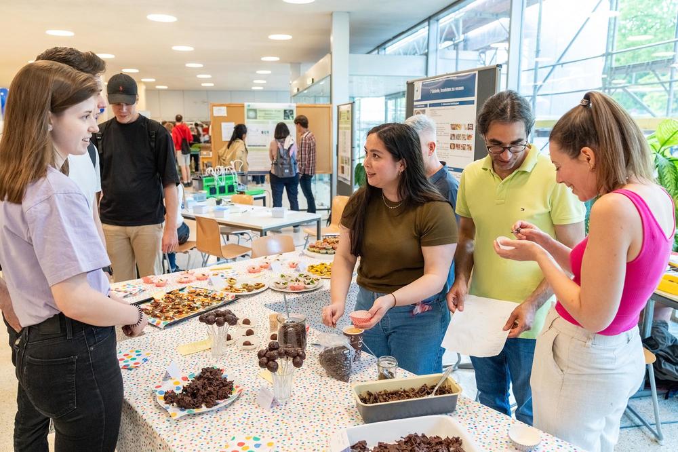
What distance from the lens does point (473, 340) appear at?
5.36 feet

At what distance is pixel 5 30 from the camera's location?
688 centimetres

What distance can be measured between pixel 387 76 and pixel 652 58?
3.97 m

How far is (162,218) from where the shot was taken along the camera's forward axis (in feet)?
10.1

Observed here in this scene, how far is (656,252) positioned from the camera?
3.59 feet

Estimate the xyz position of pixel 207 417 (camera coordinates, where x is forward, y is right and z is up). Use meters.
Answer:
(1.32, -0.36, -0.52)

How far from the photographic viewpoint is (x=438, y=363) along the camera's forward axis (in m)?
1.95

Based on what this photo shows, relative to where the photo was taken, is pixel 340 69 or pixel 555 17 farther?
pixel 340 69

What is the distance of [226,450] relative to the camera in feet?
3.89

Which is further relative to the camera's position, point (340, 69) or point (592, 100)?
point (340, 69)

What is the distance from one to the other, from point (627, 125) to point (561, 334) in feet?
1.81

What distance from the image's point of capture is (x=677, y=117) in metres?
3.09

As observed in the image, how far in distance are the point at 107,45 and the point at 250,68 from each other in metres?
3.87

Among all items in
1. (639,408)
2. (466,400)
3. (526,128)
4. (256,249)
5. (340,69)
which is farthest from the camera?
(340,69)

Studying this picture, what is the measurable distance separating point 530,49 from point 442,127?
1375mm

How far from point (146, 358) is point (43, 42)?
812cm

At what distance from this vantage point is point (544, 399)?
1.32 meters

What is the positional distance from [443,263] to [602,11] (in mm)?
2844

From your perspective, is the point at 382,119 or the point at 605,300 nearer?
the point at 605,300

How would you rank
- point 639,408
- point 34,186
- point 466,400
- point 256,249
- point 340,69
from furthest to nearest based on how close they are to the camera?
point 340,69
point 256,249
point 639,408
point 466,400
point 34,186

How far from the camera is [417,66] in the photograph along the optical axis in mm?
6707

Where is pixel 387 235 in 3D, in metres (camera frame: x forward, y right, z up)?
(1.76, 0.18, -0.04)

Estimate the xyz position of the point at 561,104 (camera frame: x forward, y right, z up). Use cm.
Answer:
(400, 183, 100)
